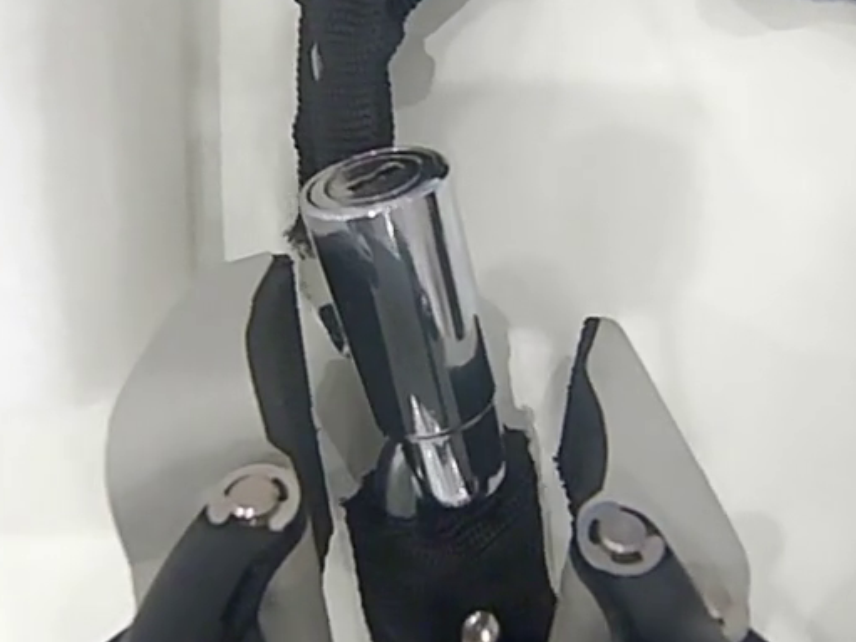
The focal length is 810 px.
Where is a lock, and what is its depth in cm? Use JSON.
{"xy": [394, 317], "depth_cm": 9.6}
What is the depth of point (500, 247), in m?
0.135
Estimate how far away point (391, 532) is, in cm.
11.5
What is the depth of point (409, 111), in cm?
13.5
